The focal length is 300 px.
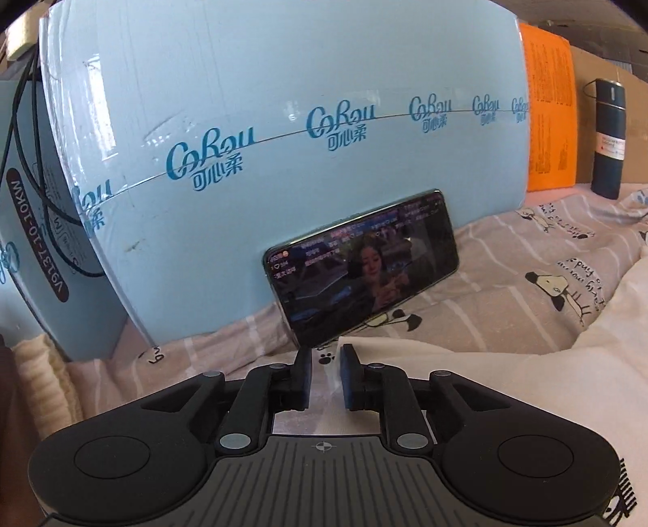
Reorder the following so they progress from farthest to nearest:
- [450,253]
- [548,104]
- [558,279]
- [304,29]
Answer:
[548,104]
[450,253]
[558,279]
[304,29]

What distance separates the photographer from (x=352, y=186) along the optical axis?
20.3cm

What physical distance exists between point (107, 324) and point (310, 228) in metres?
0.22

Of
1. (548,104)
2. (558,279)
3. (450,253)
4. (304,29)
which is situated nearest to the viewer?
(304,29)

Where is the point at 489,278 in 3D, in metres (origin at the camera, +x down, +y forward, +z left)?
(-0.001, 0.242, -0.146)

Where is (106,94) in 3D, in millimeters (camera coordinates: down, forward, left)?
(-98, 106, 116)

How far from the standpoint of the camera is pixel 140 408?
0.212 ft

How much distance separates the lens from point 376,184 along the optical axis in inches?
8.35

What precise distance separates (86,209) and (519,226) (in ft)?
1.26

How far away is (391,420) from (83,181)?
180 mm

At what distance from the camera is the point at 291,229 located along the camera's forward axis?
19.5 centimetres

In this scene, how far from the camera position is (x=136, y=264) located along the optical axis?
0.508ft

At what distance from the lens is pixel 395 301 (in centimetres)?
22.7

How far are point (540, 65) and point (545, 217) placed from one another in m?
0.26

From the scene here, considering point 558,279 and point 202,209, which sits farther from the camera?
point 558,279

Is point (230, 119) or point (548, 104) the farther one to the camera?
point (548, 104)

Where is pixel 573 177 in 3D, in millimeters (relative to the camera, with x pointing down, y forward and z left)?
(-189, 395, -460)

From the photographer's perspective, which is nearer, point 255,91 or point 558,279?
point 255,91

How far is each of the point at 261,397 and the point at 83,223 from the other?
0.484 feet

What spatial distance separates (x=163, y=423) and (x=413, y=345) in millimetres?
145

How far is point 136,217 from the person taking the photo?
0.473ft

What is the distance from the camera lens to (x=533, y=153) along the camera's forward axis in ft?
1.21

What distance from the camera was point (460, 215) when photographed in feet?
0.91
